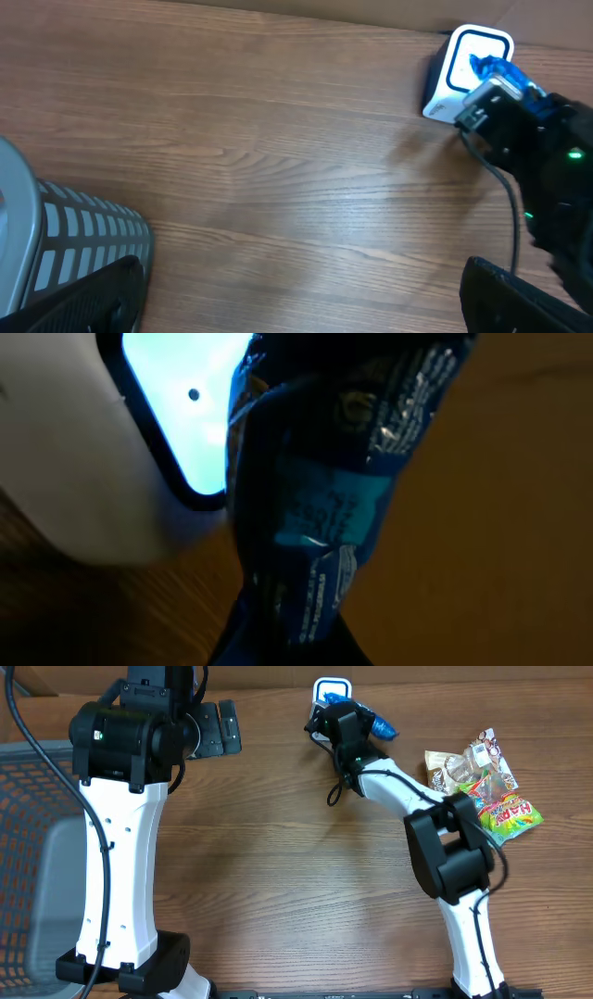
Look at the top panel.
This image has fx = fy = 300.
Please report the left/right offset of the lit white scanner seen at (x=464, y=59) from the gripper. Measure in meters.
Right 0.23 m

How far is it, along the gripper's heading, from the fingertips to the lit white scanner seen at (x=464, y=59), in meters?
0.38 m

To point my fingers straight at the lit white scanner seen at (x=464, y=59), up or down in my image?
Up

